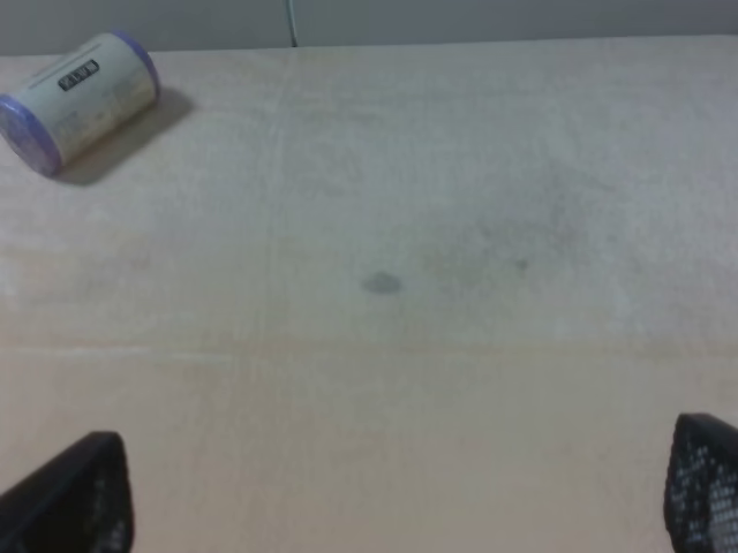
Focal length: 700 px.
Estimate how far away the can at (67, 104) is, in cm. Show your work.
True span ~ 12.8 cm
Endpoints: (10, 145), (145, 50)
Span in the image = sqrt((145 - 10)**2 + (145 - 50)**2) = 165 px
Depth = focal length * true span / span in the image = 700 * 12.8 / 165 = 54.3 cm
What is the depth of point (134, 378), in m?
0.430
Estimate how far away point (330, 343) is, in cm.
44.3
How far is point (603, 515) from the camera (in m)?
0.367
